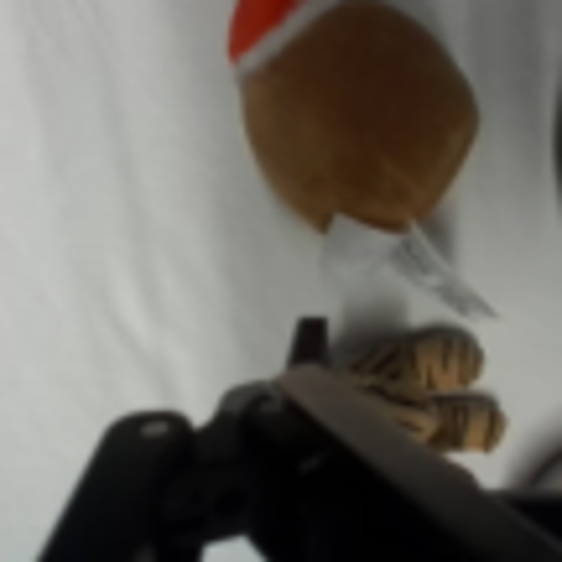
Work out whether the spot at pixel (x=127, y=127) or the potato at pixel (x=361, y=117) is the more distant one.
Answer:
the spot at pixel (x=127, y=127)
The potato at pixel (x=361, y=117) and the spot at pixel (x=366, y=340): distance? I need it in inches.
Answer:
5.9 inches
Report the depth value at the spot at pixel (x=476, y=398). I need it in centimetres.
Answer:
34.8 centimetres
